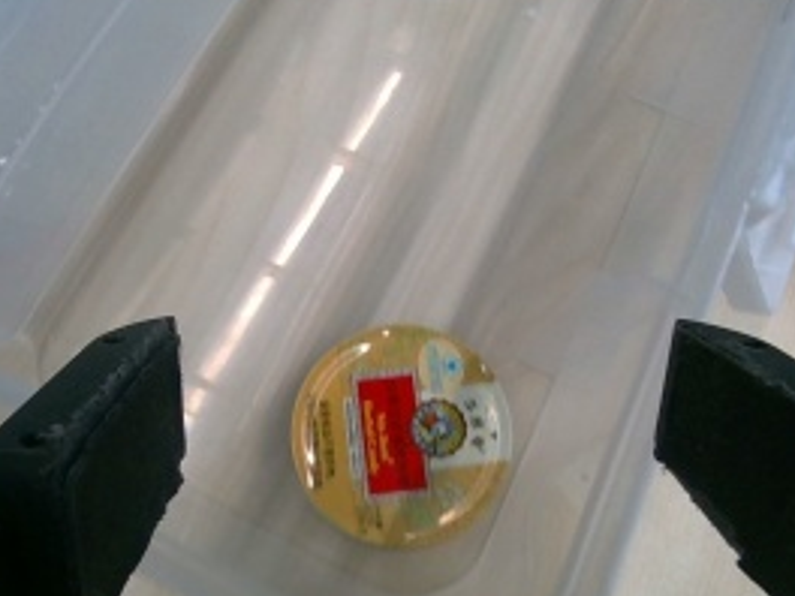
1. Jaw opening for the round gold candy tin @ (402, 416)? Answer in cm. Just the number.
6.8
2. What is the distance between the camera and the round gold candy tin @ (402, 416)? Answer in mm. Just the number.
205
